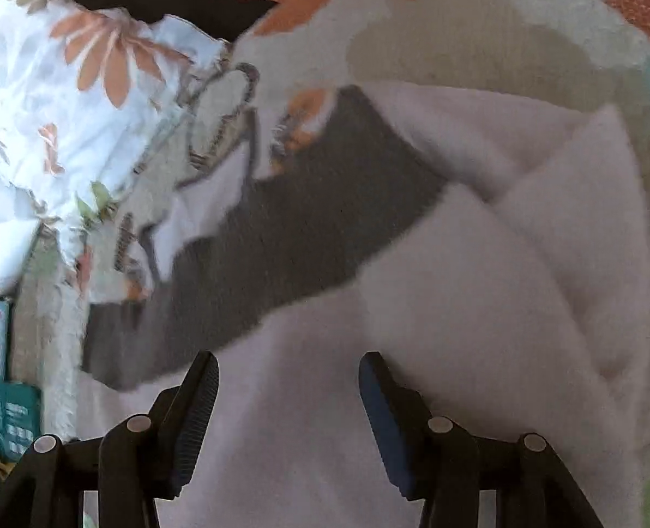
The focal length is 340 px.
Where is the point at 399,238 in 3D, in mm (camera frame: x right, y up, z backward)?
(28, 10, -124)

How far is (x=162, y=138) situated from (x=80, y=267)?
27.2cm

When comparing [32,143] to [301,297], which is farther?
[32,143]

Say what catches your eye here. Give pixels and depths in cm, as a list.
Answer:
- flowered pillow [74, 76]: 24.2 cm
- quilted bedspread [500, 32]: 12.4 cm

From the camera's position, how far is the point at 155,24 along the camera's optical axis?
26.7 centimetres

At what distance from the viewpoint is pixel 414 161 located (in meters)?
0.13

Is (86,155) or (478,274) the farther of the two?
(86,155)

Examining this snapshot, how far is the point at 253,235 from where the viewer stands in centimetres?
17.1

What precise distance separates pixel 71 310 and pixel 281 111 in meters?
0.47

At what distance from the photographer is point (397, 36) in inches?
6.32

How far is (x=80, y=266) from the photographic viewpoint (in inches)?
16.75

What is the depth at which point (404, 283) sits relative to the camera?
4.63 inches

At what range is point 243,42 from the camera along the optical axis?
0.897 feet

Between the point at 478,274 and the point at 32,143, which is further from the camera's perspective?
the point at 32,143

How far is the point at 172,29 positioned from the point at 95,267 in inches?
12.85

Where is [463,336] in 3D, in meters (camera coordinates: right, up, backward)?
(0.044, -0.023, -0.099)

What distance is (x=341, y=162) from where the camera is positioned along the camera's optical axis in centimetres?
15.1

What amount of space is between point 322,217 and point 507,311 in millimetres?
88
